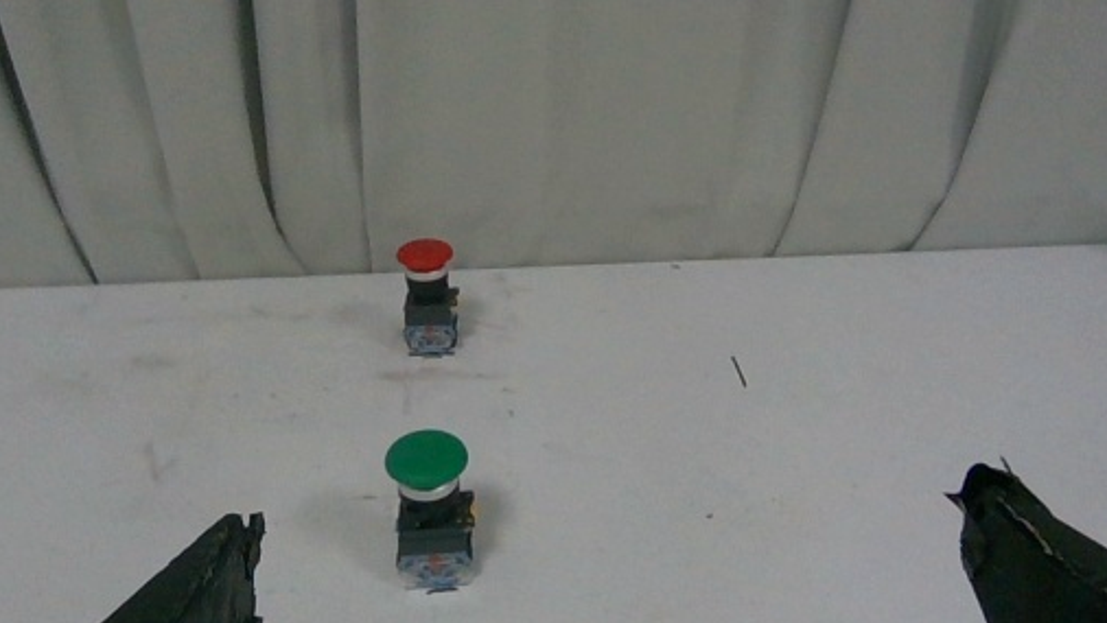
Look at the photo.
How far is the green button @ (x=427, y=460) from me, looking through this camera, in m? Maybe 0.401 meters.
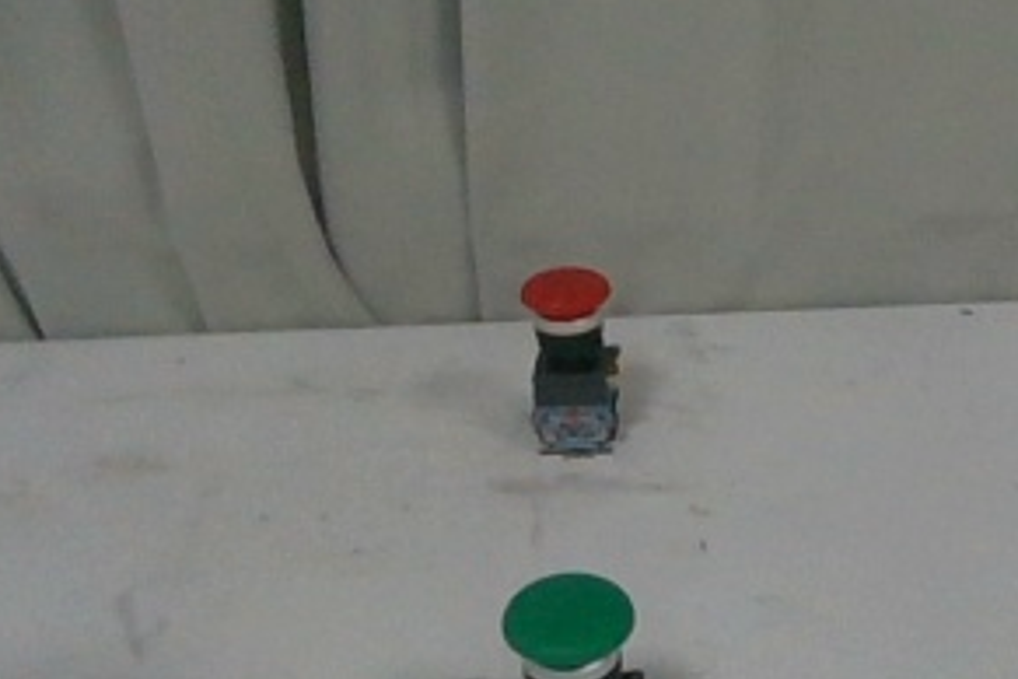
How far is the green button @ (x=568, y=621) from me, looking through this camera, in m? Maybe 0.401 meters.
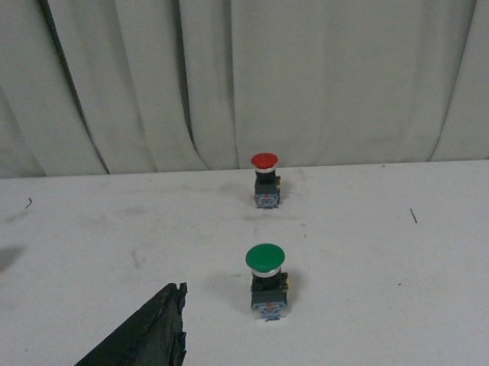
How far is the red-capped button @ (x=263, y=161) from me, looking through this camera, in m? Maybe 0.585 meters.
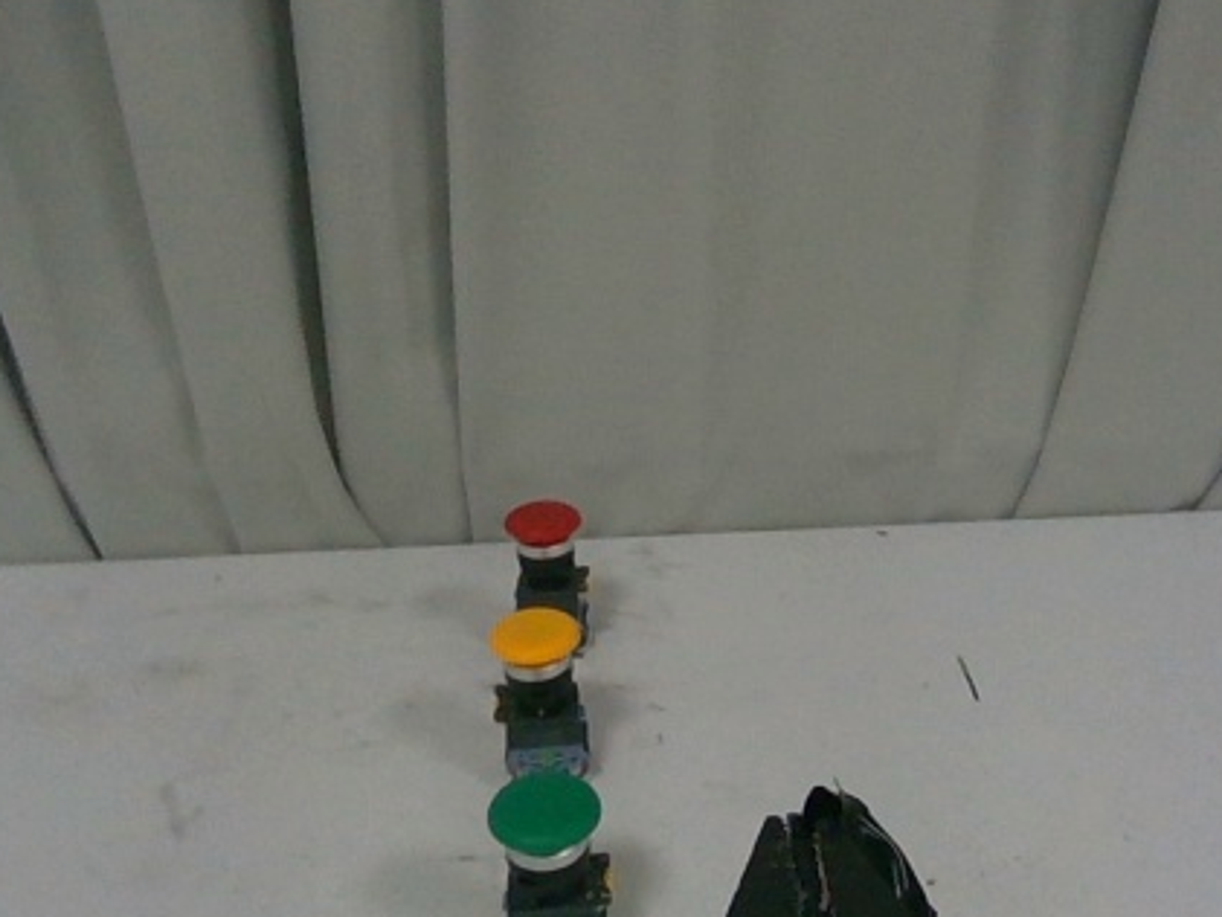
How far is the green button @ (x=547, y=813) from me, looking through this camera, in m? Maybe 0.389 meters.
